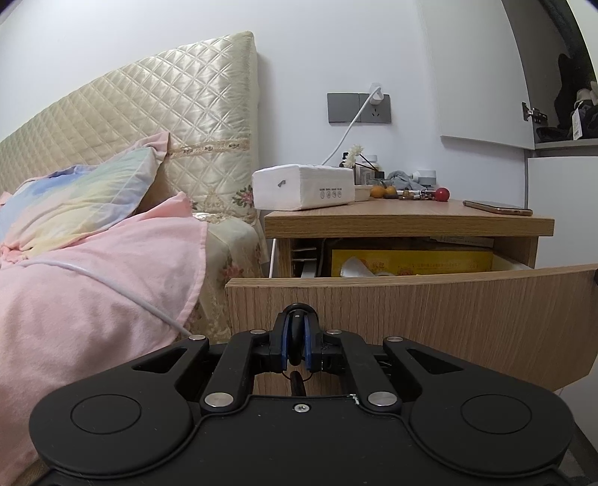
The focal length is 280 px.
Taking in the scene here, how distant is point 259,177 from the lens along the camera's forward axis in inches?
14.78

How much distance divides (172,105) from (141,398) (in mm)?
721

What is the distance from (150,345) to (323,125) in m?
0.676

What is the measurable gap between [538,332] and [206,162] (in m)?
0.667

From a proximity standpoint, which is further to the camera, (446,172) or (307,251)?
(446,172)

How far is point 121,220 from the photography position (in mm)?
406

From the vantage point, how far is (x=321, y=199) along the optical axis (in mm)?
369

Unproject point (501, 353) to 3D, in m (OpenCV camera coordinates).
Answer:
(0.147, 0.077, 0.159)

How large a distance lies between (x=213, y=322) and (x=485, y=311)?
29.3cm

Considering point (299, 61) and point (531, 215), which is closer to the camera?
point (531, 215)

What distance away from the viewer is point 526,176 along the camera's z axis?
668mm

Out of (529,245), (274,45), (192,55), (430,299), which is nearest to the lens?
(430,299)

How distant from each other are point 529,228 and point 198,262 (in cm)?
43.7

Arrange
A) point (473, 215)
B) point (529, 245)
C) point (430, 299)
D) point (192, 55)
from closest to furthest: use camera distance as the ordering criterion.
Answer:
point (430, 299)
point (473, 215)
point (529, 245)
point (192, 55)

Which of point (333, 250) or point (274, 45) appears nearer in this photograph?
point (333, 250)

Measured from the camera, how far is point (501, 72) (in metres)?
0.571

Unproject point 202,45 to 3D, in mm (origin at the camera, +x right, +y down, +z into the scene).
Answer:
(-275, -552, 564)

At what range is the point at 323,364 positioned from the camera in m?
0.099

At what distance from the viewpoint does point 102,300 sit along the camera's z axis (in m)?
0.179

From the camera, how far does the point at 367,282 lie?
16.5 centimetres

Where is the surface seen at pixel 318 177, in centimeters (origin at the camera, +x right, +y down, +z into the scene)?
(1.8, -9.7, 35.9)

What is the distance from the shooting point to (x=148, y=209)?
624mm

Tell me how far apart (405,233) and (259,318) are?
0.202 meters
